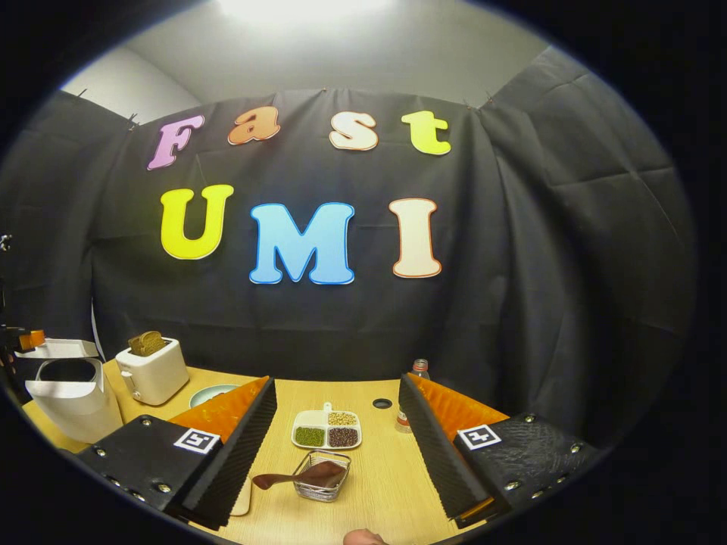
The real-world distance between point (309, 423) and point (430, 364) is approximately 48.8 centimeters.
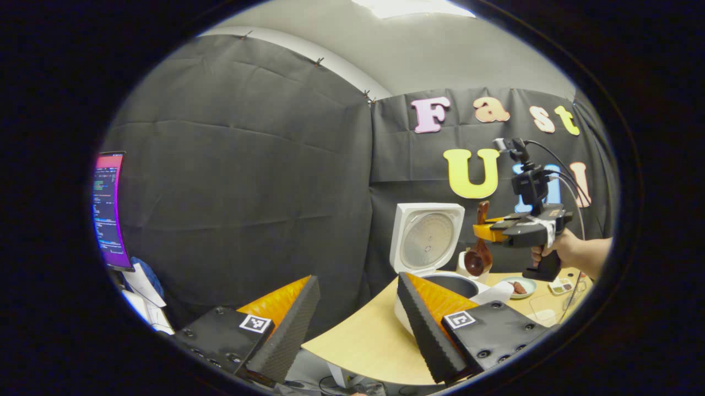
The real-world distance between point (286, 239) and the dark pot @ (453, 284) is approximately 69.9 centimeters.
